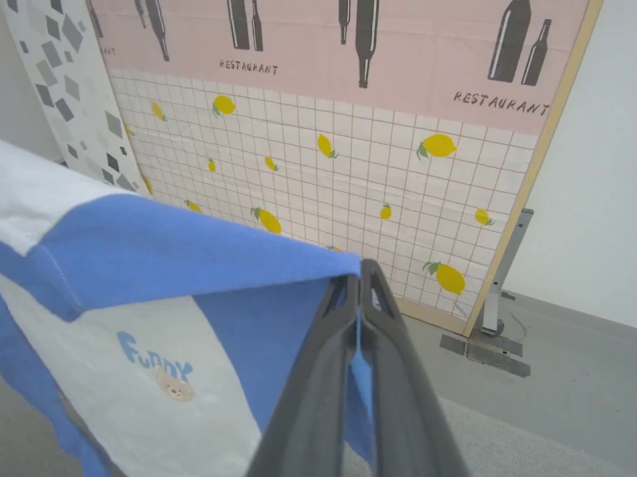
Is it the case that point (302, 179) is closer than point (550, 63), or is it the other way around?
point (550, 63)

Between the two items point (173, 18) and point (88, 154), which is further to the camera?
point (88, 154)

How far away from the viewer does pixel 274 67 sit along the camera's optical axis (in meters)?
0.80

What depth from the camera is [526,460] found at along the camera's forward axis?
38.2cm

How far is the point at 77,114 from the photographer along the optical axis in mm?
1309

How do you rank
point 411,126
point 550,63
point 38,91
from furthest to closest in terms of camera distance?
point 38,91, point 411,126, point 550,63

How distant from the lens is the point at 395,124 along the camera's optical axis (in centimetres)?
72.3

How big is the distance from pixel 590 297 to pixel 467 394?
1.586 ft

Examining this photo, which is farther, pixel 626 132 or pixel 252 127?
pixel 252 127

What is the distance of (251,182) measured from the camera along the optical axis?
3.441 feet

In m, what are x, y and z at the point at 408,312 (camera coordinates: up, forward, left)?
(-0.235, 1.018, -0.285)

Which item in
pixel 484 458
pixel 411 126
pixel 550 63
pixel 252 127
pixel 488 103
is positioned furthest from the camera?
pixel 252 127

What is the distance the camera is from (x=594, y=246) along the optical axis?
813mm

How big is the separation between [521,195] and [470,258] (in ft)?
0.67

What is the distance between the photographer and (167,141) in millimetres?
1138

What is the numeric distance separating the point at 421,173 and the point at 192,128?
0.72m

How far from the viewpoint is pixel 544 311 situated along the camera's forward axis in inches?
38.64

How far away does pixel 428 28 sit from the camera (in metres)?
0.60

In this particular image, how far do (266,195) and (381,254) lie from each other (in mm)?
404

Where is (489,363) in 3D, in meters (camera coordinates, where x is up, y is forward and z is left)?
(-0.354, 0.883, -0.481)

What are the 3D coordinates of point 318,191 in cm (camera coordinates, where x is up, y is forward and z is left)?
(13.3, 93.4, -0.2)

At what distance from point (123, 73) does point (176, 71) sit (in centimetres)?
24.2

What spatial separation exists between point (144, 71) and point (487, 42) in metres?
0.95
